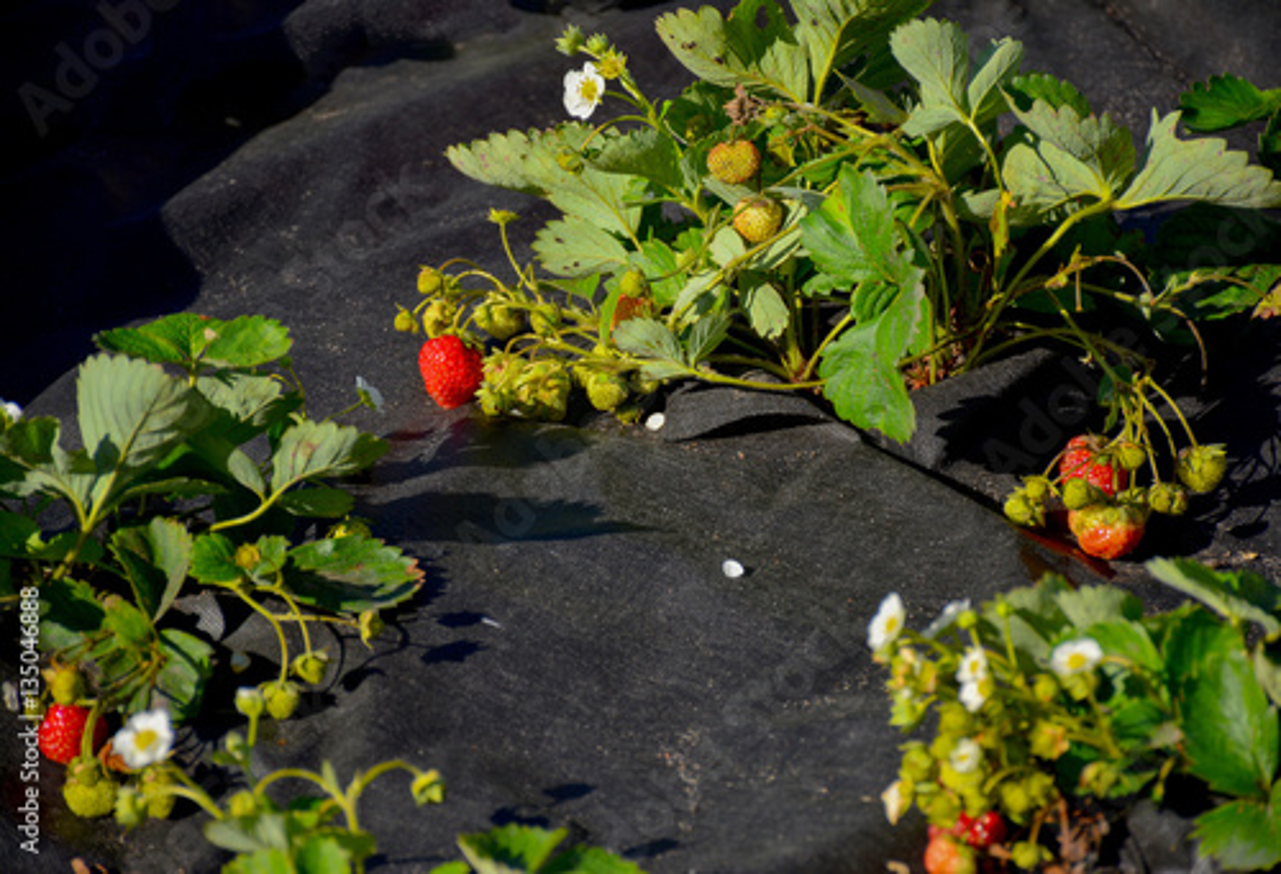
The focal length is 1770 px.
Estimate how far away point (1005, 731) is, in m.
0.564
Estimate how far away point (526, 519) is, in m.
0.732
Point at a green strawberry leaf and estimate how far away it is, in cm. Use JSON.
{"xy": [549, 175], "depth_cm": 77.0}
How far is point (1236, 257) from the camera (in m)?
0.754
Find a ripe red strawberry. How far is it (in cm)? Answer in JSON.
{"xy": [1108, 529], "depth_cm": 68.6}
